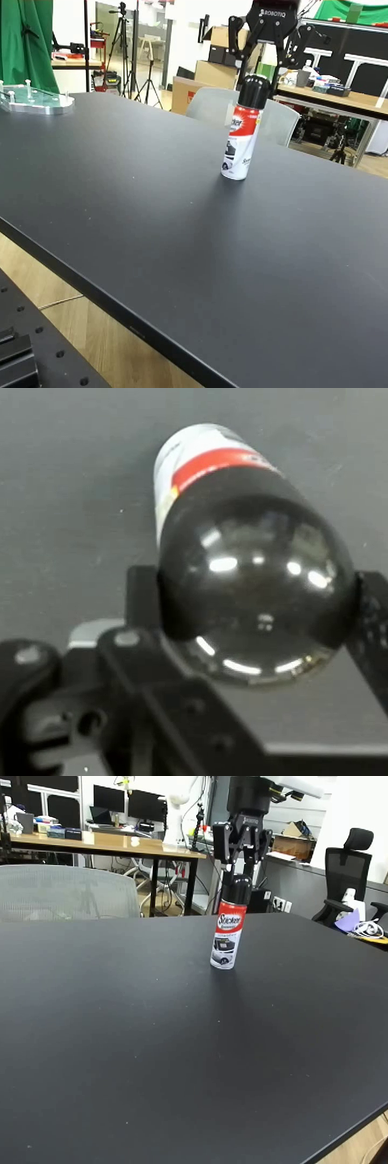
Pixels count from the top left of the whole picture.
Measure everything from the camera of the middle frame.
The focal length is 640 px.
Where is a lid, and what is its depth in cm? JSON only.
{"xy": [257, 573], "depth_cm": 15.0}
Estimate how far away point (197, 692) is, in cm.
9.9
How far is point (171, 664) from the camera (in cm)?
11.5
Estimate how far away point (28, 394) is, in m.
0.325
